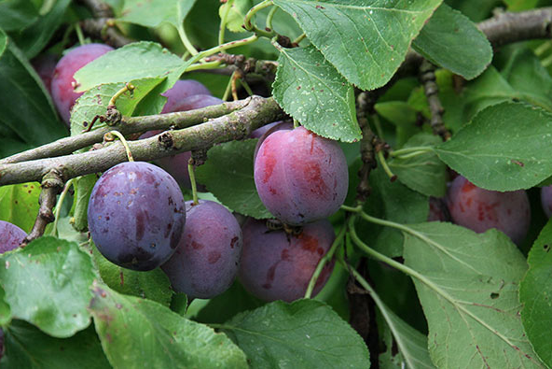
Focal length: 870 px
Q1. Does the plum at pixel (x=136, y=215) measure wider than 8 centimetres across? Write 1 for yes and 0 for no.
A1. 0

Q2. The brown twig at pixel (x=434, y=99) width? Reply in plain English.
A2. Side to side, the width of the brown twig at pixel (x=434, y=99) is about 0.7 centimetres.

Q3. Looking at this photo, what's the depth of the tree branch at pixel (x=127, y=129)? Reply in plain English.
A3. Relative to the camera, the tree branch at pixel (x=127, y=129) sits at a depth of 36.4 centimetres.

Q4. depth of the plum at pixel (x=136, y=215)
Reply in plain English.
A4. Judging by eye, the plum at pixel (x=136, y=215) is 32.5 centimetres from the camera.

Q5. What's the camera depth reading for the brown twig at pixel (x=434, y=99)? Reply in plain English.
A5. Along the camera's viewing axis, the brown twig at pixel (x=434, y=99) is 47.9 centimetres out.

Q6. What's the spatial distance between the brown twig at pixel (x=434, y=99) and the green leaf at pixel (x=510, y=148)? Reply in plain English.
A6. The 3D distance between the brown twig at pixel (x=434, y=99) and the green leaf at pixel (x=510, y=148) comes to 9.0 centimetres.

Q7. Distance of the tree branch at pixel (x=127, y=129) relative to the plum at pixel (x=136, y=215)? Reply in plain English.
A7. Measured point to point, the plum at pixel (x=136, y=215) and the tree branch at pixel (x=127, y=129) are 5.4 centimetres apart.

